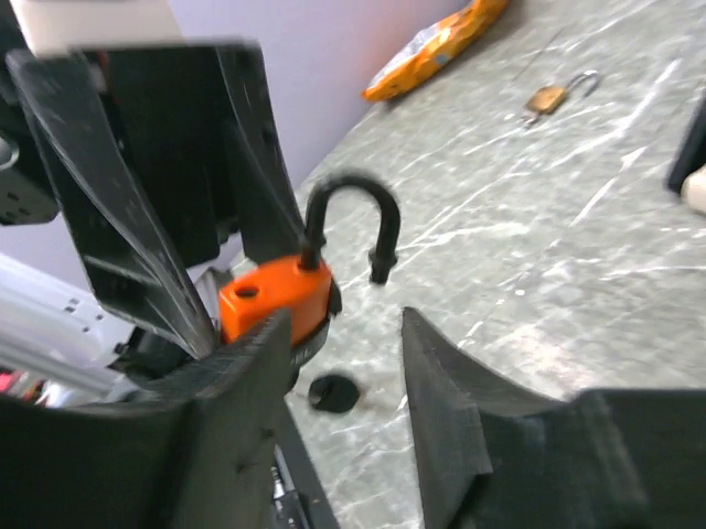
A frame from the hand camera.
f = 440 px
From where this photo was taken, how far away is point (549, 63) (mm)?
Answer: About 544mm
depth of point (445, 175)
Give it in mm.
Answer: About 549mm
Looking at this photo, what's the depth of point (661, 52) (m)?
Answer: About 0.439m
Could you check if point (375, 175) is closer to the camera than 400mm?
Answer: No
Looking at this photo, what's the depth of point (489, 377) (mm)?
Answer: About 87mm
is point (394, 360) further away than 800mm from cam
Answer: No
